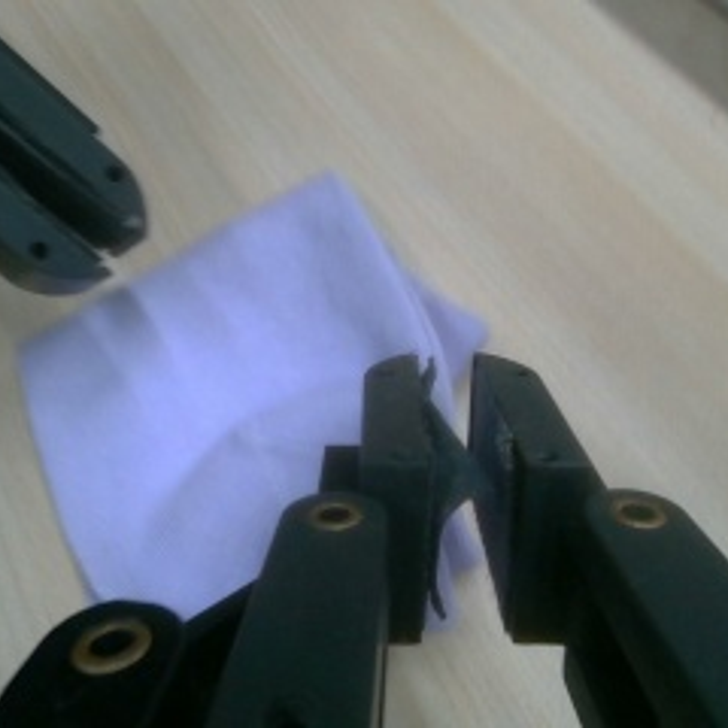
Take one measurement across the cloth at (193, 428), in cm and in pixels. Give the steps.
Real size ≈ 9.8 cm
Opposite edges: (58, 508), (430, 291)
Size in pixels = √((430 − 58)² + (508 − 291)²) = 431 px
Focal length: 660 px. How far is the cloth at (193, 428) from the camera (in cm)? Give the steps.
Depth = focal length × real size ÷ size in pixels = 660 × 9.8 ÷ 431 = 15.0 cm
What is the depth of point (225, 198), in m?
0.177
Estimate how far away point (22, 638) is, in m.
0.130
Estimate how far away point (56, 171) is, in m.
0.113
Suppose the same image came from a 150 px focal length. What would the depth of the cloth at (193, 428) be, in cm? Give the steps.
Depth = focal length × real size ÷ size in pixels = 150 × 9.8 ÷ 431 = 3.4 cm
